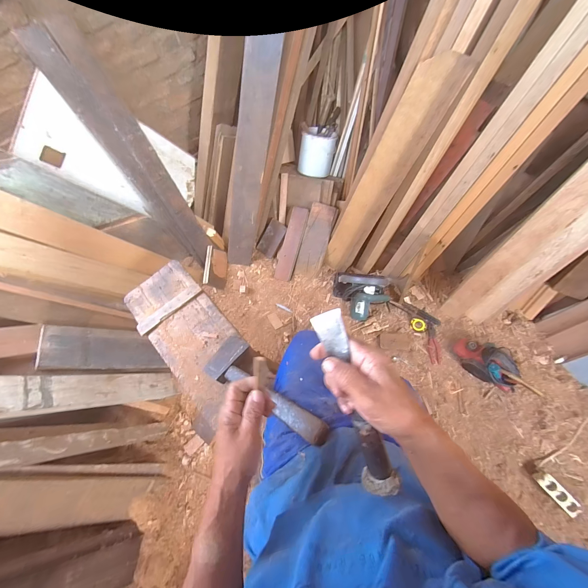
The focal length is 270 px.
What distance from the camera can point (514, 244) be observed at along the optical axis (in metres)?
1.036

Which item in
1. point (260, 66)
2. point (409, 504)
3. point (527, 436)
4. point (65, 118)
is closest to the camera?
point (409, 504)

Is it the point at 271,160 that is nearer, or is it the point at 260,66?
the point at 260,66

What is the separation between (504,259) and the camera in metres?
1.081

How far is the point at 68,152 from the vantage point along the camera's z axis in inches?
40.26

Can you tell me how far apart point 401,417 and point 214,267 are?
119.5 cm

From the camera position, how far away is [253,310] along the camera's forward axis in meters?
1.348

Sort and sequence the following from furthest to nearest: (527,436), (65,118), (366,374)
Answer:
(527,436), (65,118), (366,374)

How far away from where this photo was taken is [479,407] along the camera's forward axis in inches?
45.99

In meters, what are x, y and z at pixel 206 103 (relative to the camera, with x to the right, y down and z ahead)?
(-0.361, -0.790, 1.116)

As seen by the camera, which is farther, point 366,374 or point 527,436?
point 527,436

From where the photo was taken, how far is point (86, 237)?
98.5 cm

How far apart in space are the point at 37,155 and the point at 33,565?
1.208 metres

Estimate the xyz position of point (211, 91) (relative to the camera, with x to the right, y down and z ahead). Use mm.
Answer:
(-329, -810, 1077)

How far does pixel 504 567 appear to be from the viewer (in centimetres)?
27.9

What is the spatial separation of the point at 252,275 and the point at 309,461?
1.047 meters

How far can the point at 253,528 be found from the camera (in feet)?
1.463

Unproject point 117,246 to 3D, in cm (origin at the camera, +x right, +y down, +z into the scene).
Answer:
(-71.0, -19.1, 108.4)

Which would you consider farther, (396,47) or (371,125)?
(371,125)

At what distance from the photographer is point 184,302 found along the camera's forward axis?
0.742 meters

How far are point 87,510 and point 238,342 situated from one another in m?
0.673

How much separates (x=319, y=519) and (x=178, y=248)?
1.240m

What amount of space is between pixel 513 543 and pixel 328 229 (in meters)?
1.215
